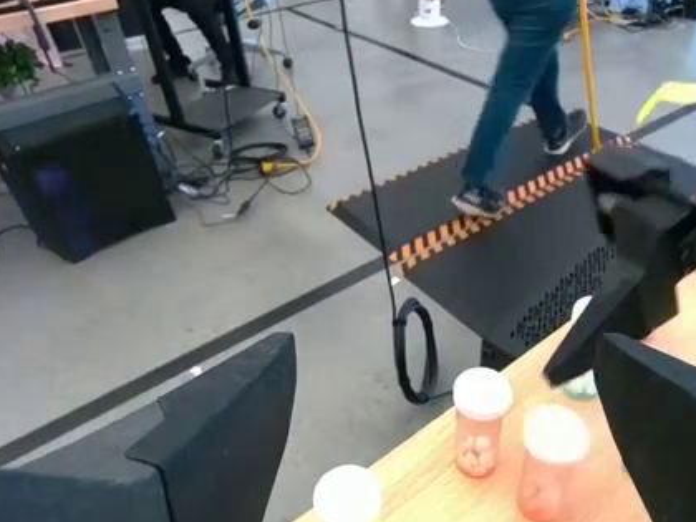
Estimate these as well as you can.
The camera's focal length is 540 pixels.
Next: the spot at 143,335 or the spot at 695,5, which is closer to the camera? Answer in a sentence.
The spot at 143,335 is closer to the camera.
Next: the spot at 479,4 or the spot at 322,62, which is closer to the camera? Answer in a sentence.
The spot at 322,62 is closer to the camera.
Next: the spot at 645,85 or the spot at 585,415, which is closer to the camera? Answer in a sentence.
The spot at 585,415 is closer to the camera.
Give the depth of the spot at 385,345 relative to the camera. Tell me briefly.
Looks like 5.5 ft.
